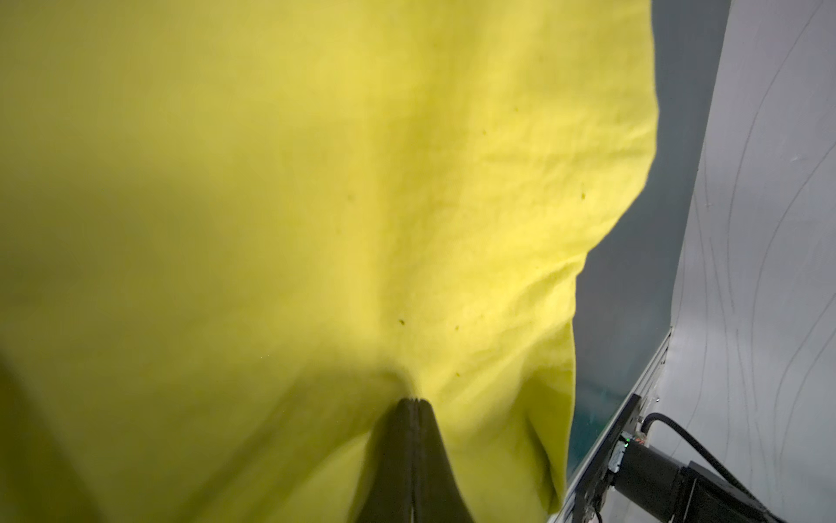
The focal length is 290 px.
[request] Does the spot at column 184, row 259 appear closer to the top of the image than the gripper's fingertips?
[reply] Yes
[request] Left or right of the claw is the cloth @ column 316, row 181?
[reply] Left
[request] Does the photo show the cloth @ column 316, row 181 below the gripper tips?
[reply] No
